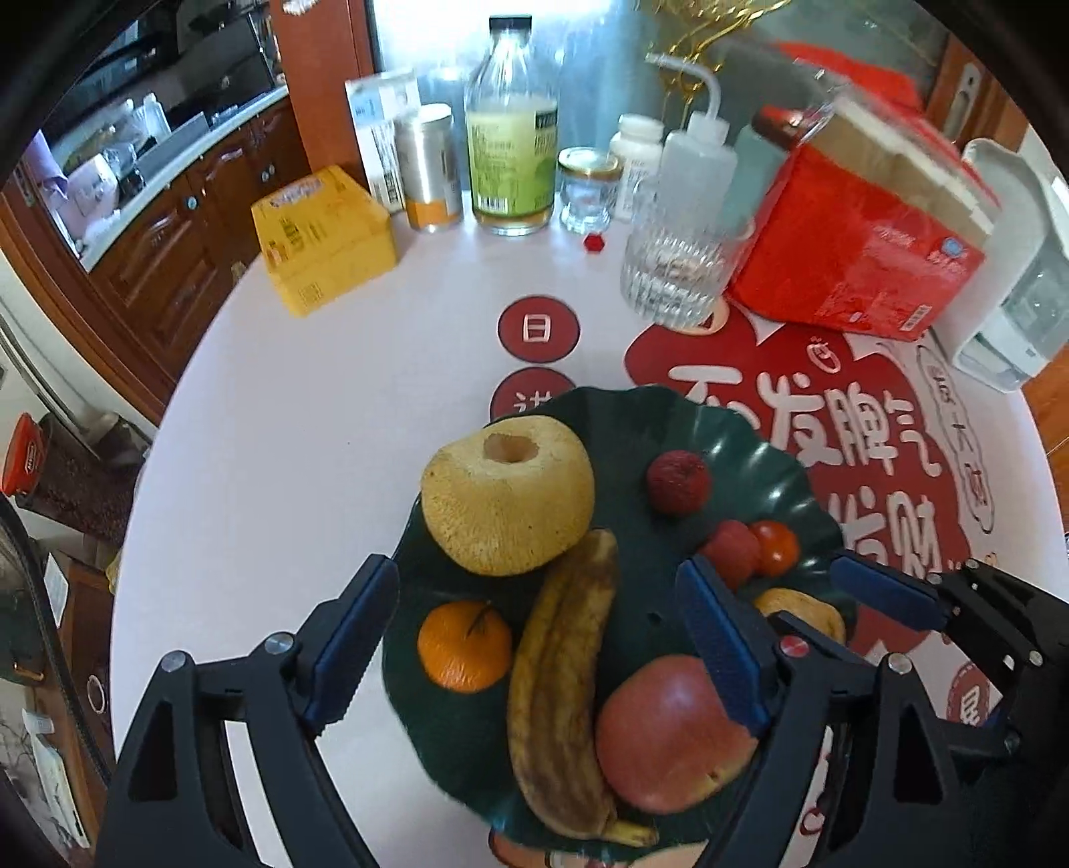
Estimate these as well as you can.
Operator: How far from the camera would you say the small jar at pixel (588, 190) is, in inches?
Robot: 11.5 inches
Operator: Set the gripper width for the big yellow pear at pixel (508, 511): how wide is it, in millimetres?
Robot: 69 millimetres
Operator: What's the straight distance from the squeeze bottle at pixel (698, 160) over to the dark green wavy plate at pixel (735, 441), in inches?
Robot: 8.8 inches
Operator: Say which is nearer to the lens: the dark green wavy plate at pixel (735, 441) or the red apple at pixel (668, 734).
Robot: The red apple
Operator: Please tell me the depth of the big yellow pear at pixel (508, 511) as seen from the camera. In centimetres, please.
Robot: 14.3 centimetres
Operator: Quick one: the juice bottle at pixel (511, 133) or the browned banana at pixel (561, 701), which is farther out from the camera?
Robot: The juice bottle
